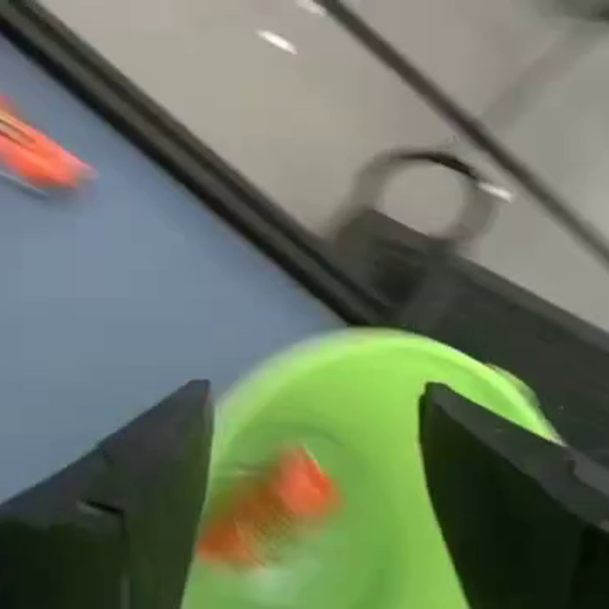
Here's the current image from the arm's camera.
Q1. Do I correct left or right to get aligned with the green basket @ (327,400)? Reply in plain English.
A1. I'm going with right.

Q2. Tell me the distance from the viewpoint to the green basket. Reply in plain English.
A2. Roughly 221 millimeters.

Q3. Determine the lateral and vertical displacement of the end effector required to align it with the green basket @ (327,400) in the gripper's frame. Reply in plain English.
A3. Move the gripper 13 millimeters to the right and 57 millimeters down.

